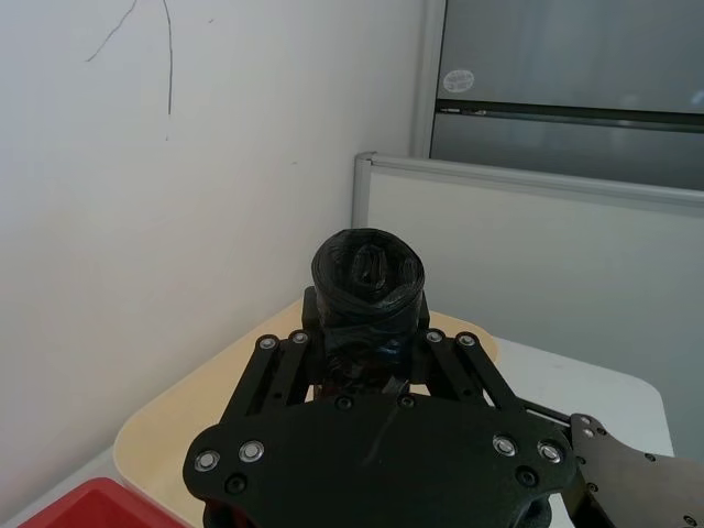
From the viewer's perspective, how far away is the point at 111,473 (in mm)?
403

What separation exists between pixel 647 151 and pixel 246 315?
0.783 meters

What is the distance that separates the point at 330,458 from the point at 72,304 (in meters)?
0.358

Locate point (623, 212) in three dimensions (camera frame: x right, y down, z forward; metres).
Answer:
(0.416, -0.081, 0.656)

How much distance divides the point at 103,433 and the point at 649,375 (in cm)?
80.9

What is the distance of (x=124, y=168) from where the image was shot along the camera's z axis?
1.275 feet

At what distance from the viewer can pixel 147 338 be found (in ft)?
1.500

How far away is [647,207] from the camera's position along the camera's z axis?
0.638 m

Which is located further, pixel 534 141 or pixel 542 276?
pixel 534 141

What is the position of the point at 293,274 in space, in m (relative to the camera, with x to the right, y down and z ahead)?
(-0.092, 0.014, 0.690)

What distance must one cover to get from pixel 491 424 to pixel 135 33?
0.401m

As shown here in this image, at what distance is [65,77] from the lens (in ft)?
1.044

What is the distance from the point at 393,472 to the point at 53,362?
375 millimetres

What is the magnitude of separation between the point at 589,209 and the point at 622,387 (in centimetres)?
26.9

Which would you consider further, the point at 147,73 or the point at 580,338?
the point at 580,338

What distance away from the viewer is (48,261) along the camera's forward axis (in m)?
0.346

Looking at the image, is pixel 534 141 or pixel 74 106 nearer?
pixel 74 106

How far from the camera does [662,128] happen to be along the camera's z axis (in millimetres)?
783

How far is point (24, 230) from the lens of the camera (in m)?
0.324

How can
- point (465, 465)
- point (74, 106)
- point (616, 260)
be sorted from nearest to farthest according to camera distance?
point (465, 465)
point (74, 106)
point (616, 260)

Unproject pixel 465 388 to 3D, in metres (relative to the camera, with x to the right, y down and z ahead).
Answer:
(0.037, 0.039, 0.138)

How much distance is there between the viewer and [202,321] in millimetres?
533

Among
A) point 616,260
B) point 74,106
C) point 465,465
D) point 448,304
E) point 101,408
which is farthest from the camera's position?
point 448,304
